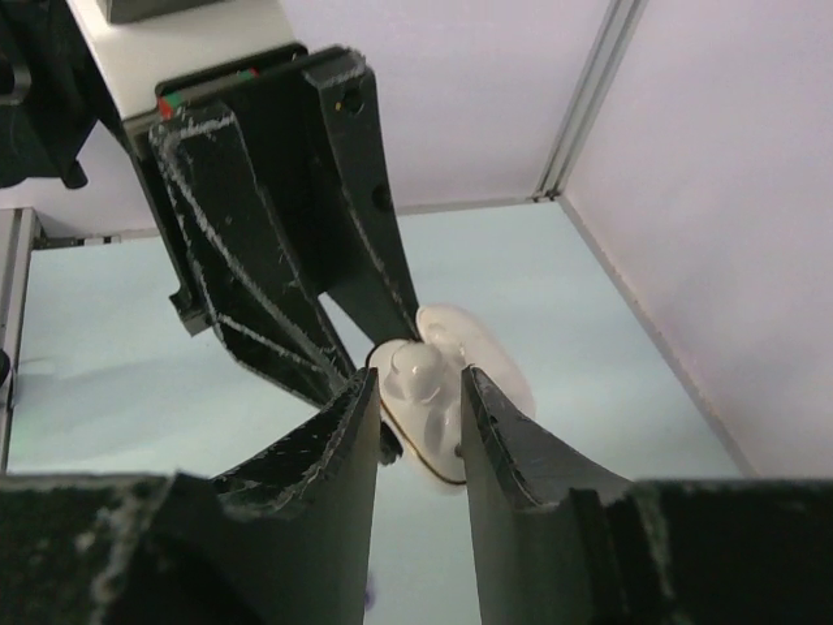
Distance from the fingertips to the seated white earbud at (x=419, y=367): 2.3 cm.
